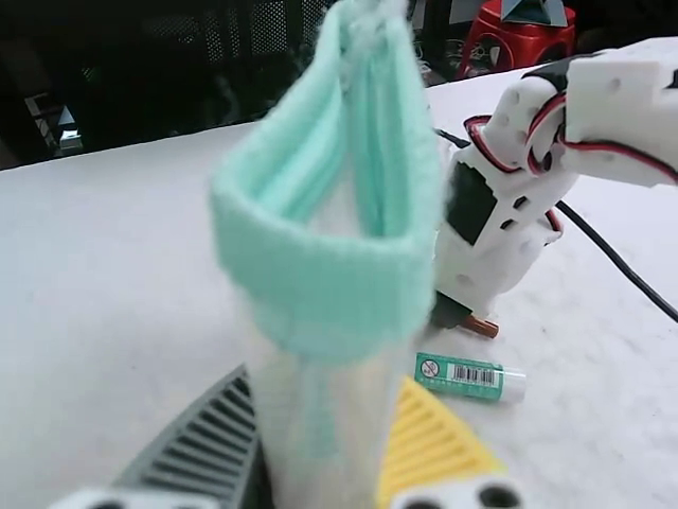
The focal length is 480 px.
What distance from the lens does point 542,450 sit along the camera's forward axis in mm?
250

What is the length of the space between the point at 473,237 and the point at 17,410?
0.846 feet

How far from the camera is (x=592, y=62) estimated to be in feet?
0.53

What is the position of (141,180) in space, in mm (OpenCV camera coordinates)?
(-163, -63, 397)

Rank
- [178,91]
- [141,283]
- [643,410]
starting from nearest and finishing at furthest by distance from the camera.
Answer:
1. [643,410]
2. [141,283]
3. [178,91]

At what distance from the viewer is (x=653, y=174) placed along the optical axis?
16.2 centimetres

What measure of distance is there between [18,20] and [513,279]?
0.52m

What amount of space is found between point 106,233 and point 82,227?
0.02 m

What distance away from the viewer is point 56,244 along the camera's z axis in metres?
0.34

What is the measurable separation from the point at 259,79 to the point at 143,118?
0.491 feet

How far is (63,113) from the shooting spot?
62.1 centimetres

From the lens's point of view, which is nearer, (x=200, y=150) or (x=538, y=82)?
(x=538, y=82)

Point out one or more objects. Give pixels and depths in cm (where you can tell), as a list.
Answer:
- pouch (327, 265)
- green barcoded stick (471, 379): 26.3 cm

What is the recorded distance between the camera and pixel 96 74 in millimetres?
536

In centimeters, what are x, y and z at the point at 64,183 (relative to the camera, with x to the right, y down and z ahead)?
(-22.3, -5.9, 39.1)

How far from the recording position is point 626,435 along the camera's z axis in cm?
25.7

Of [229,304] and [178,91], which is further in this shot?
[178,91]

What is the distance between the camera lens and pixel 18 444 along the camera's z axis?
0.25 meters
